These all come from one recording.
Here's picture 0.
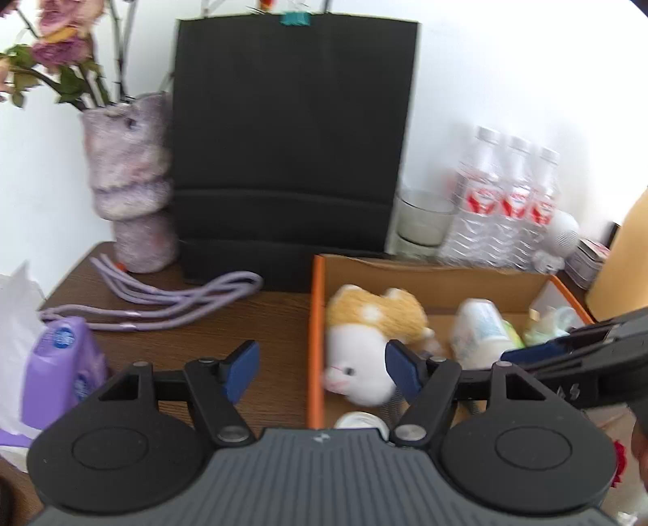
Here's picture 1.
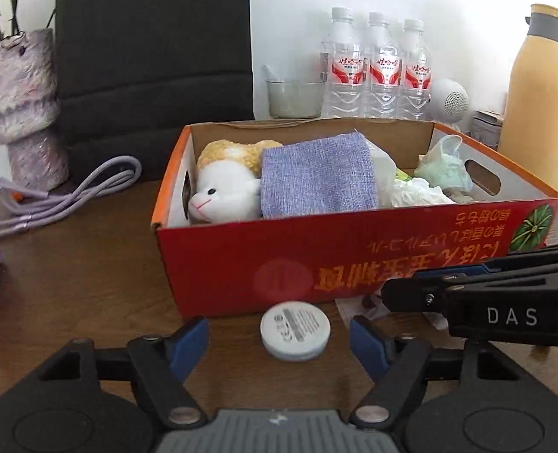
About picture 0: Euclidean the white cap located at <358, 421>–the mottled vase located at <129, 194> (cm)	34.9
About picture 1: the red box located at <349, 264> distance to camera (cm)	19.0
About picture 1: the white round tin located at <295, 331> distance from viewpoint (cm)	17.8
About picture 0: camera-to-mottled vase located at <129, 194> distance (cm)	30.5
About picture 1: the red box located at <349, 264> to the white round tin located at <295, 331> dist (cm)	5.1
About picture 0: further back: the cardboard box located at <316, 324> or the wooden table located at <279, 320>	wooden table
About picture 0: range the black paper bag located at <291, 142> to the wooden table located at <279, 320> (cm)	19.4
